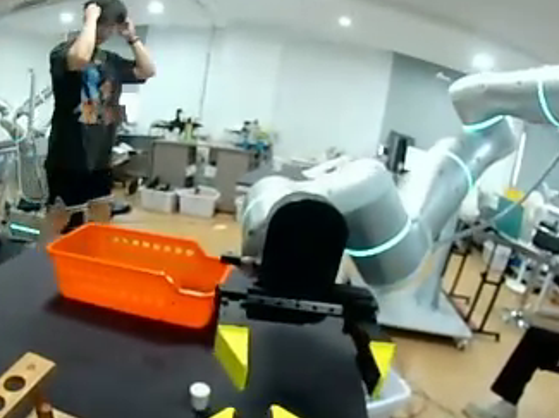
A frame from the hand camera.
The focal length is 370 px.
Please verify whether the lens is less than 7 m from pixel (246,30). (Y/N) Y
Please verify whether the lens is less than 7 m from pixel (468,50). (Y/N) Y
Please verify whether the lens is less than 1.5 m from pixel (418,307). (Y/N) N
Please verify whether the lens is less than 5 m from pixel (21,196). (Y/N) Y
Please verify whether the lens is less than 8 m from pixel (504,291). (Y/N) Y
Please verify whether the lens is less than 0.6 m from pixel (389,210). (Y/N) Y
